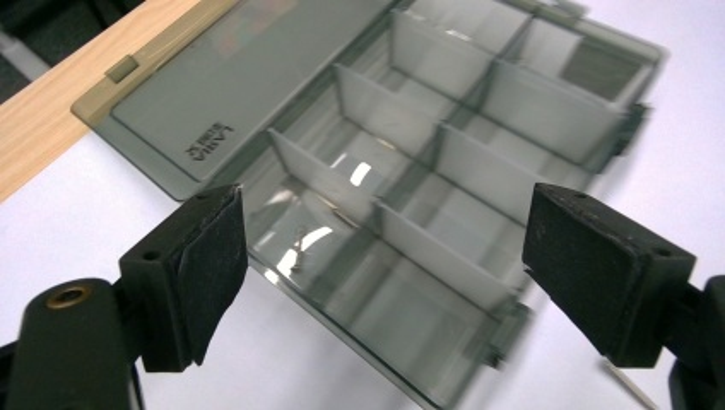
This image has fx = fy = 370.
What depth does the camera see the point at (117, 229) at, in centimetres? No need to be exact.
Depth: 20 cm.

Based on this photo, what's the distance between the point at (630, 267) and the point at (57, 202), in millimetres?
The distance is about 263 mm.

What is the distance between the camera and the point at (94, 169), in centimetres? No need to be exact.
It's 22 cm away.

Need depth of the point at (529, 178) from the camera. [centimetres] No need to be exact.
It's roughly 16 cm from the lens.

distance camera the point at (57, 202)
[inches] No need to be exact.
Estimated at 8 in.

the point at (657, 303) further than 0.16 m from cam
No

